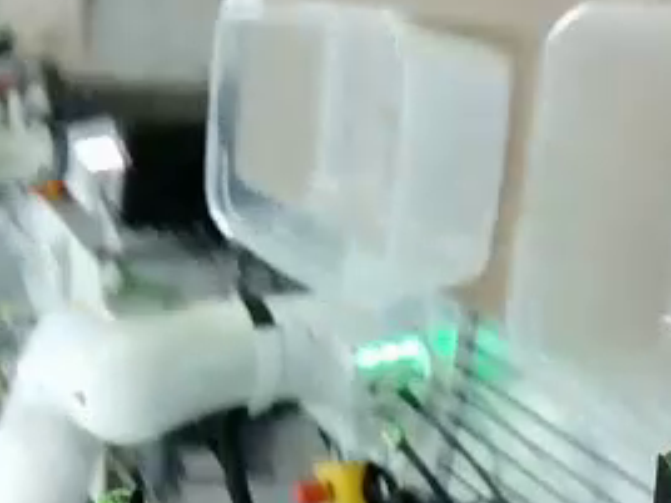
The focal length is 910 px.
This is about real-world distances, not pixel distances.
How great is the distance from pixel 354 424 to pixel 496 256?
378 mm

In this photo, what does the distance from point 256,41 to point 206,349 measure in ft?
1.166

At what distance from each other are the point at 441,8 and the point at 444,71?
0.063m

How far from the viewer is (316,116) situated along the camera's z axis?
0.875m

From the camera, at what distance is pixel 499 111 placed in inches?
25.08

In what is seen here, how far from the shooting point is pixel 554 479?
2.639 ft

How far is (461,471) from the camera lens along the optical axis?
0.916m

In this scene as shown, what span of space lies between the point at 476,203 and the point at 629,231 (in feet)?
0.497

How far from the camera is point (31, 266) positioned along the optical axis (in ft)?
7.835

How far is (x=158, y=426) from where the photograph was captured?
793 mm

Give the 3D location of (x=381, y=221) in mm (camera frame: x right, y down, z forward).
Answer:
(40, -26, 781)

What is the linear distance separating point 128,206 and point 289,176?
1.071 meters

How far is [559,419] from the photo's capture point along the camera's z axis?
794 mm

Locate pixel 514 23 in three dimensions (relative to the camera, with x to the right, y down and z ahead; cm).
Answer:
(12.4, -16.0, 61.6)

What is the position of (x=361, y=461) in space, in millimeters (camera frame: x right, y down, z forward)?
(30, 246, 1047)

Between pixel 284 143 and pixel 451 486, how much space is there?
0.399 meters

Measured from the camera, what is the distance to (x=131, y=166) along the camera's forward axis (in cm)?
190.8

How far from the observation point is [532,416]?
831 mm

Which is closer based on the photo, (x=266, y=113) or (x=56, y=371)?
(x=56, y=371)

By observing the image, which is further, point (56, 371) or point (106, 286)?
point (106, 286)

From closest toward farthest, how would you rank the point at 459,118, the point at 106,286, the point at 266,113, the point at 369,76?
1. the point at 459,118
2. the point at 369,76
3. the point at 266,113
4. the point at 106,286

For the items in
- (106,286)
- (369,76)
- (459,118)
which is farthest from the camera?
(106,286)
